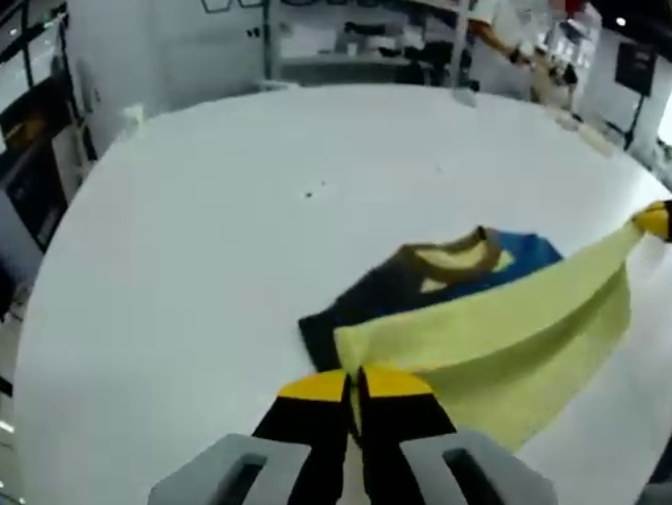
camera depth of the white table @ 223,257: 30 cm
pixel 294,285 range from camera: 28 cm
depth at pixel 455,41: 169 cm
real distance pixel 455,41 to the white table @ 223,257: 251 cm
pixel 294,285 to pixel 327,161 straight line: 25 cm
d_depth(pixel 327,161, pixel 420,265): 16 cm
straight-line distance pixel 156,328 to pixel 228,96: 121 cm
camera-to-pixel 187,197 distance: 38 cm
